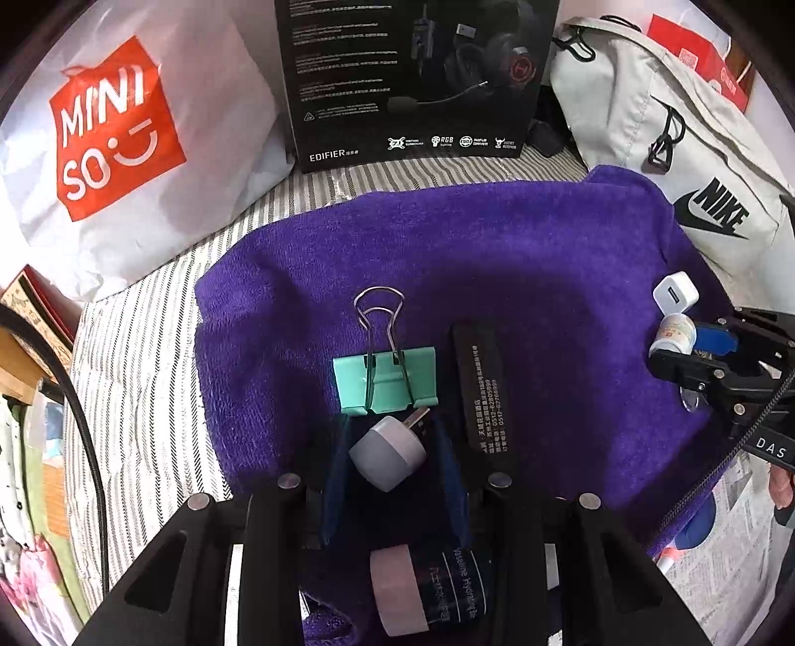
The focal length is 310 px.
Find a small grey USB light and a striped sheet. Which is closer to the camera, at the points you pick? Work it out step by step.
Small grey USB light: pixel (385, 455), depth ≈ 10.3 cm
Striped sheet: pixel (149, 348), depth ≈ 14.9 cm
Comparison: 10.3 < 14.9
Closer: small grey USB light
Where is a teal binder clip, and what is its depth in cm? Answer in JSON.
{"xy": [385, 380], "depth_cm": 12.2}
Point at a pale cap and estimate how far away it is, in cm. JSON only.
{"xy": [398, 589], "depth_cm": 7.1}
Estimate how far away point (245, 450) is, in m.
0.088
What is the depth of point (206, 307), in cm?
11.6
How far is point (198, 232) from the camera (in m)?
0.171
